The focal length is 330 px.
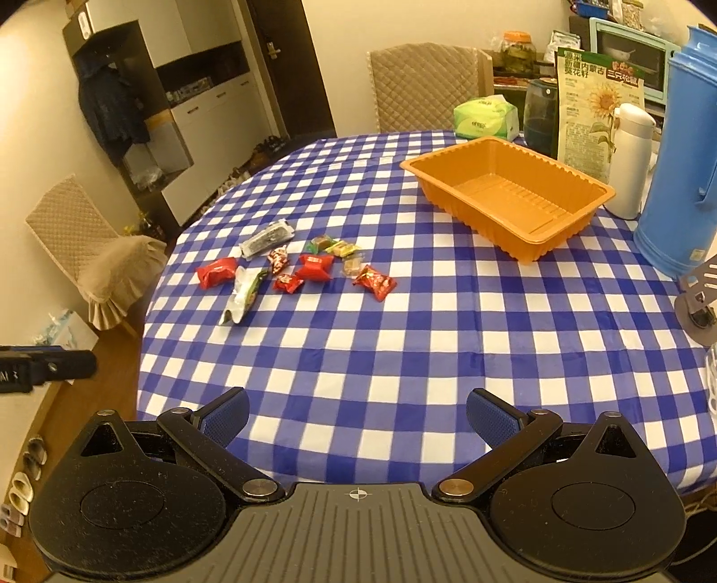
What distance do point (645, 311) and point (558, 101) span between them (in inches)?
15.76

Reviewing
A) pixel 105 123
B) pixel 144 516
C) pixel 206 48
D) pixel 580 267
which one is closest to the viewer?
pixel 144 516

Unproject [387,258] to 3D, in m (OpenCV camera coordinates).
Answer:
(0.041, -0.067, 0.441)

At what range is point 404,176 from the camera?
592 millimetres

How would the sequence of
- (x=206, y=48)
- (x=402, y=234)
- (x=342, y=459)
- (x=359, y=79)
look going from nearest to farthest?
(x=342, y=459) < (x=402, y=234) < (x=359, y=79) < (x=206, y=48)

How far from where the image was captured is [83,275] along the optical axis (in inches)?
55.69

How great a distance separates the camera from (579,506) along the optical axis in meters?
0.044

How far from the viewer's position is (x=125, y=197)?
1.920 meters

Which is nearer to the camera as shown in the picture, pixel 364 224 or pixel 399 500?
pixel 399 500

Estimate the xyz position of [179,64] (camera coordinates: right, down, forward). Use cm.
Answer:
(-135.6, -188.3, 179.0)

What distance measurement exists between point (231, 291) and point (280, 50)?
10.738ft

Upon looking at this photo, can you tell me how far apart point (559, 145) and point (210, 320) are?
0.649 meters

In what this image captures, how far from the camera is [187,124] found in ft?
6.535

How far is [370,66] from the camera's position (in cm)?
106.5

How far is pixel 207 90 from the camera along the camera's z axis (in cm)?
211.2

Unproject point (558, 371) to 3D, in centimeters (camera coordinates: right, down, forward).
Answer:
(19.7, 6.1, 28.3)

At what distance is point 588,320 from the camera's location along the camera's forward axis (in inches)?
12.24

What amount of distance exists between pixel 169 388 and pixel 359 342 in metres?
0.247

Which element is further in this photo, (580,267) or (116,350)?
(116,350)

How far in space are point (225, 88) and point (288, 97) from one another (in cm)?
78.3

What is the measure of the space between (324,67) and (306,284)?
142.3cm

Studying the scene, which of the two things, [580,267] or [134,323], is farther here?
[134,323]

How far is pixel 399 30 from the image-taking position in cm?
107.1
